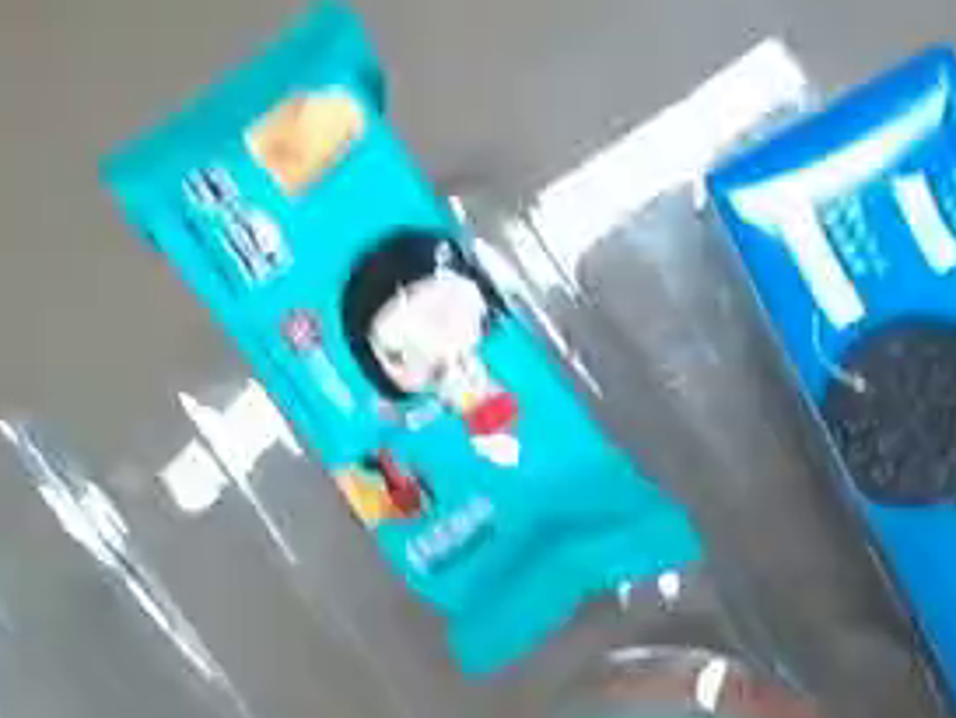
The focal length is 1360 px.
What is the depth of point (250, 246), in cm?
24.9
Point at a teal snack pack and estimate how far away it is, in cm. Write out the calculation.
Pixel: (281, 190)
Edges: (218, 82), (570, 613)
Size in pixels = √((570 − 218)² + (613 − 82)²) = 637 px
Physical size ≈ 11.9 cm
Distance from the camera = focal length × physical size / size in pixels = 1360 × 11.9 / 637 = 25.4 cm
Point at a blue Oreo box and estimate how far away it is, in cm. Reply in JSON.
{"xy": [933, 337], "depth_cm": 29.0}
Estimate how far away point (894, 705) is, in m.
0.387
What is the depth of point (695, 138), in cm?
36.6
